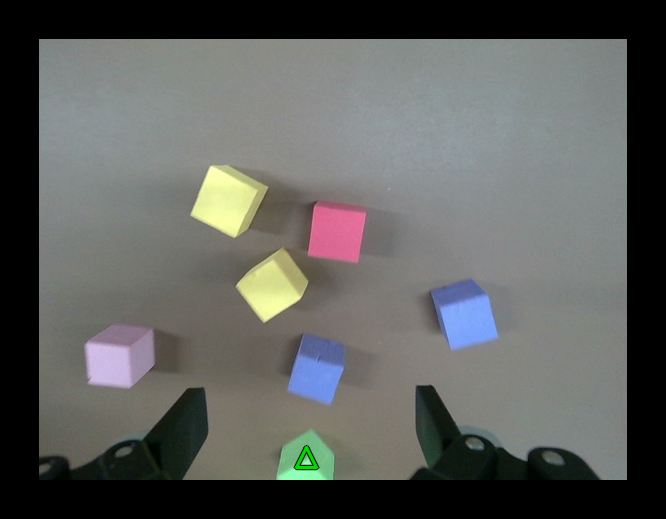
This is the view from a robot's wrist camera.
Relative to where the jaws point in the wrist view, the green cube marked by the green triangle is 26.1cm down.
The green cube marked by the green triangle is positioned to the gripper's left.
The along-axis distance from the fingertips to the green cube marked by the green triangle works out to 31.6cm.
